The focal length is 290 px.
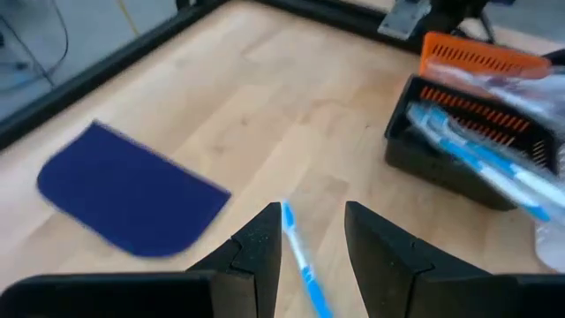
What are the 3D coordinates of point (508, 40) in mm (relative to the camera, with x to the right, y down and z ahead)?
(387, -210, 488)

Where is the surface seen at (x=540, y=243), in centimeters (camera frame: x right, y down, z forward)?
(23.8, 7.6, 26.3)

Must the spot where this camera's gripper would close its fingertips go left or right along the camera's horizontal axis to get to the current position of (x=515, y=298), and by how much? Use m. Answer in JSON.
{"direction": "right", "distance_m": 0.019}

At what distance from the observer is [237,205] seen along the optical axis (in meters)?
0.28

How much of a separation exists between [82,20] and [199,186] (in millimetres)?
2404

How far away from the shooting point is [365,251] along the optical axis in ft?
0.28

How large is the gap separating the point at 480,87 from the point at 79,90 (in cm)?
48.0

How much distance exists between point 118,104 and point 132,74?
0.194ft

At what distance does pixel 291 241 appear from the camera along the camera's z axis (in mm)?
266

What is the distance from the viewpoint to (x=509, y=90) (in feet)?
0.99

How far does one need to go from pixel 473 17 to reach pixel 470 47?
0.09 metres

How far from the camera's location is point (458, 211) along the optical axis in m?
0.29

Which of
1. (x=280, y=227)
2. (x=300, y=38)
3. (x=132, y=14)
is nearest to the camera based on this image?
(x=280, y=227)

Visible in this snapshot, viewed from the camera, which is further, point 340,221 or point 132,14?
point 132,14

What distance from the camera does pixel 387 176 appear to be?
314 mm

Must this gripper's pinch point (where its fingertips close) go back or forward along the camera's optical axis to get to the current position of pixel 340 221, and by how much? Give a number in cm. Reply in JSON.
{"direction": "forward", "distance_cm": 17.2}

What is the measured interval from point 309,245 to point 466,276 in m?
0.22

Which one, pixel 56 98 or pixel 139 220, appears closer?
pixel 139 220

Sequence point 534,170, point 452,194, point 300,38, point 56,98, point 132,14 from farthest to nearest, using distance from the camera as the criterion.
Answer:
point 132,14 → point 300,38 → point 56,98 → point 452,194 → point 534,170

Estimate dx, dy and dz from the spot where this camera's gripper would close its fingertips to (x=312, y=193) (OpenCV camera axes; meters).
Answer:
(0.019, 0.014, 0.187)

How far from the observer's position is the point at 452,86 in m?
0.32

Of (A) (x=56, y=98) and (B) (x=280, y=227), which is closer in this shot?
(B) (x=280, y=227)

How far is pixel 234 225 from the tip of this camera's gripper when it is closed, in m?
0.18

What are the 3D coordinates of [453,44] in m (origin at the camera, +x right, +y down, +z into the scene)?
(0.228, -0.159, 0.383)

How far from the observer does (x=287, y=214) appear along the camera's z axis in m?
0.28

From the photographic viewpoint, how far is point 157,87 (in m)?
0.38

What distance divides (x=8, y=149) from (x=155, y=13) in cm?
218.0
